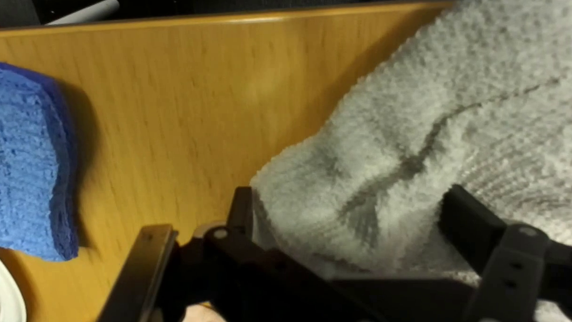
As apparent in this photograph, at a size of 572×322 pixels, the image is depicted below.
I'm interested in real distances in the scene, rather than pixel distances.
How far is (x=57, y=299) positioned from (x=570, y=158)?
12.62 inches

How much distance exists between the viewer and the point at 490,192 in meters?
0.142

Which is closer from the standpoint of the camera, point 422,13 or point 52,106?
point 422,13

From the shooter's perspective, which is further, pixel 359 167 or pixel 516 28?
pixel 359 167

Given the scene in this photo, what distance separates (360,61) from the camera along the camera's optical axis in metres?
0.152

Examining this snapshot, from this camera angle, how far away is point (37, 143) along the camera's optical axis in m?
0.179

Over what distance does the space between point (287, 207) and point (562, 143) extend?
0.346ft

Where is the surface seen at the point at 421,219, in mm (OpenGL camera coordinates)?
(57, -25, -146)

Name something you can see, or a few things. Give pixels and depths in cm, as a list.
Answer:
- grey towel (423, 125): 13.7 cm

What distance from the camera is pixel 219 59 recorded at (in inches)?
6.32

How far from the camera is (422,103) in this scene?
134 mm

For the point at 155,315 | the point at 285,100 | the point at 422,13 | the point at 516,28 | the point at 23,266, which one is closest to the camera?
the point at 155,315

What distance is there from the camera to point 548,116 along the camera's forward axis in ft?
0.408

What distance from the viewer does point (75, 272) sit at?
24.1 cm

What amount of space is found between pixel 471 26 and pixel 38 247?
0.249 meters

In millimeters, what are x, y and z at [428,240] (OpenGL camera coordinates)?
(63, -35, -153)

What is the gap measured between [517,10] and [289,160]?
99mm

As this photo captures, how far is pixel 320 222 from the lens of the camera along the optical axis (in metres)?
0.149
